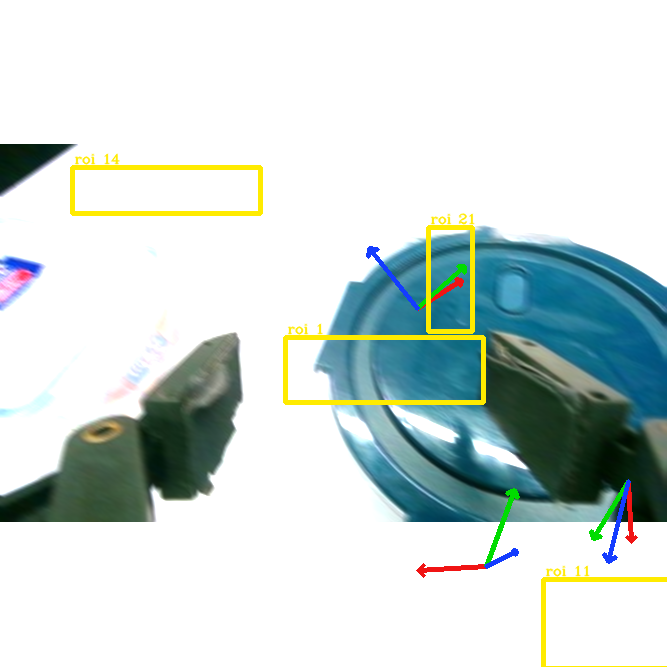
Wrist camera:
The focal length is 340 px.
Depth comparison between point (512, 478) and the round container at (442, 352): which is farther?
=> round container at (442, 352)
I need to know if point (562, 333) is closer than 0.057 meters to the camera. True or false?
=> False
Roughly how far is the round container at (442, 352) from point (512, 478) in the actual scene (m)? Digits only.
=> 0.052
